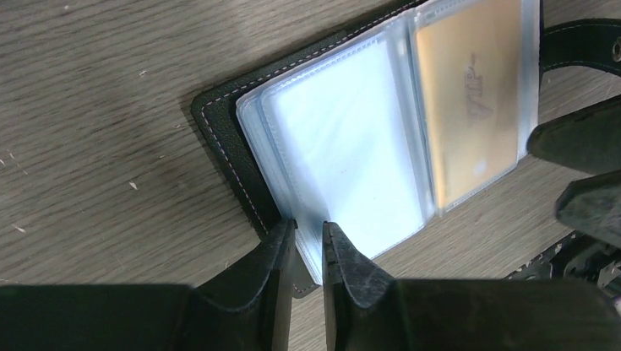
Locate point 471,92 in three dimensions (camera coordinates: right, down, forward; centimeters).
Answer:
(6.9, -3.6, 15.7)

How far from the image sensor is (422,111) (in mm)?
150

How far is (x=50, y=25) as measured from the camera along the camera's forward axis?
9.6 centimetres

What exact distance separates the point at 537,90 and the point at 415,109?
74mm

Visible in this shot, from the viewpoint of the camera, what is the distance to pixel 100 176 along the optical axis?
0.377ft

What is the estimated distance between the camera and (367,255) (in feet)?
0.556

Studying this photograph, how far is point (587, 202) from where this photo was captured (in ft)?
0.350

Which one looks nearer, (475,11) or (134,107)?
(134,107)

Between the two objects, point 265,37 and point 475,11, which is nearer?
point 265,37

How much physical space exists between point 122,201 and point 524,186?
217 millimetres

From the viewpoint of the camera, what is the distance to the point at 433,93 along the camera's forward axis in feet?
0.486

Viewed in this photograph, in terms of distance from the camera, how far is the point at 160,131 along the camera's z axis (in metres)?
0.118

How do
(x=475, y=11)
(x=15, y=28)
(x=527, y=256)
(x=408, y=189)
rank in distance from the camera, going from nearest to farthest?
(x=15, y=28)
(x=475, y=11)
(x=408, y=189)
(x=527, y=256)

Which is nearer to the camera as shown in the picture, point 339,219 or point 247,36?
point 247,36

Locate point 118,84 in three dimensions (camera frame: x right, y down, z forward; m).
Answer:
(-0.057, -0.027, 0.108)

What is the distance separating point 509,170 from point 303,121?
126mm

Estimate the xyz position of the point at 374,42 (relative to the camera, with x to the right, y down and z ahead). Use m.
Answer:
(0.023, -0.047, 0.129)

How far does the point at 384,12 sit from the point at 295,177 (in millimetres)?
69

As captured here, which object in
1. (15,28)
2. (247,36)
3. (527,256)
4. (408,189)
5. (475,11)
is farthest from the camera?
(527,256)

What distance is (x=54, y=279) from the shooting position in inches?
4.75

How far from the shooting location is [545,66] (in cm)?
17.0

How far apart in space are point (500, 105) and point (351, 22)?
0.085 metres

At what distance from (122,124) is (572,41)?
0.183 m
